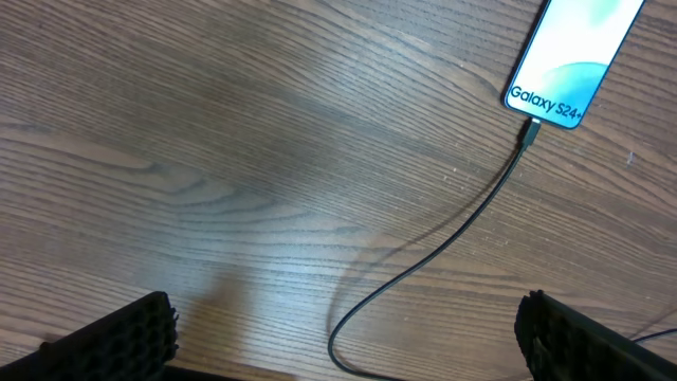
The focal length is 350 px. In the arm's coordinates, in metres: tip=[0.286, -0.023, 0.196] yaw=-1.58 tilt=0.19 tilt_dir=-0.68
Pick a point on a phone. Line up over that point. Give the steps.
Phone: pixel (584, 26)
Spot straight below the gripper: (310, 156)
Error right in the image ≈ 0.214 m
Error up in the image ≈ 0.103 m
Image right, in the arm's axes = (cos(yaw), sin(yaw)) = (cos(-1.58), sin(-1.58)) = (-0.009, -1.000)
Image up, in the arm's axes = (-sin(yaw), cos(yaw)) = (1.000, -0.009)
Move = error right × image right + error up × image up = 0.214 × (-0.009, -1.000) + 0.103 × (1.000, -0.009) = (0.101, -0.215) m
Target = tip + move = (0.286, -0.023) + (0.101, -0.215) = (0.387, -0.238) m
Length of the move = √(0.101² + (-0.215)²) = 0.238 m
Already lined up (within 0.02 m)? 0.238 ≥ 0.02, so no
